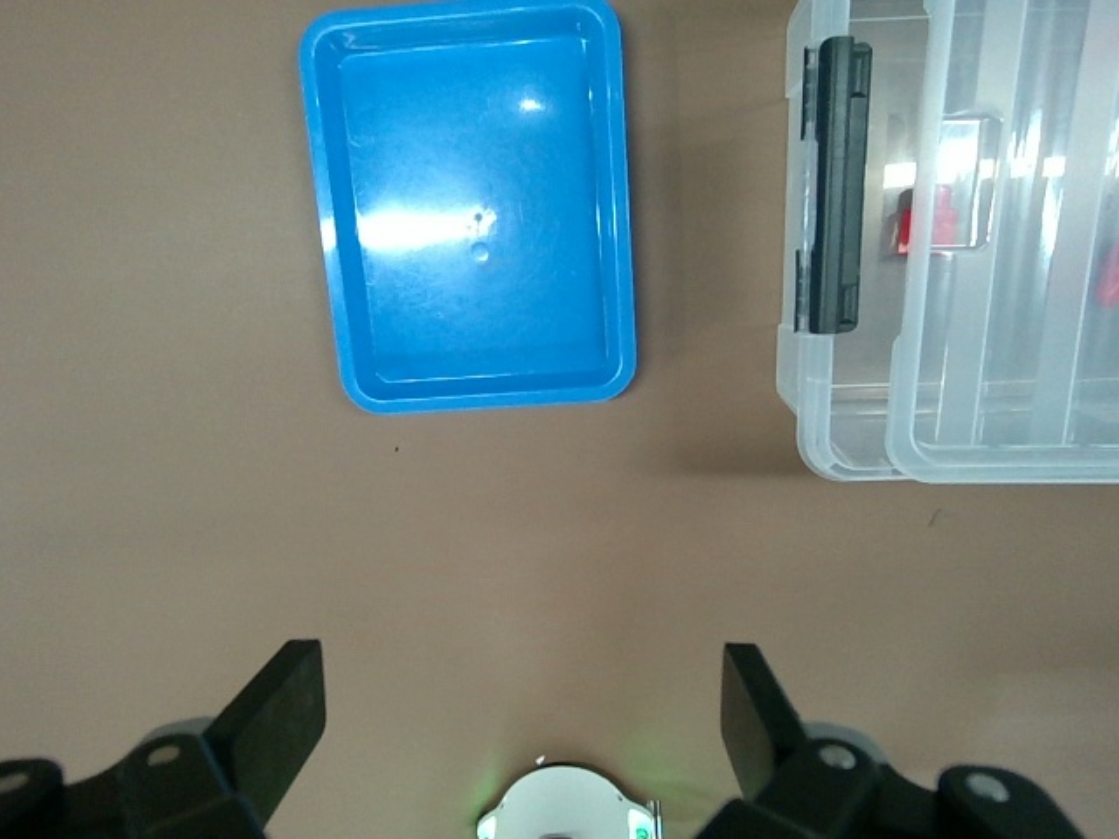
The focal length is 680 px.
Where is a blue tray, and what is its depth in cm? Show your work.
Pixel: (467, 121)
Endpoints: (321, 212), (627, 196)
Apparent span = sqrt((627 - 321)**2 + (212 - 196)**2) = 306 px
True span ~ 26.2 cm
Distance from the camera = focal length * true span / apparent span = 680 * 26.2 / 306 = 58.2 cm
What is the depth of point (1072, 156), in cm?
57.1
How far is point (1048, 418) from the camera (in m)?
0.61
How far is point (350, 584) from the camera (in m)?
0.68
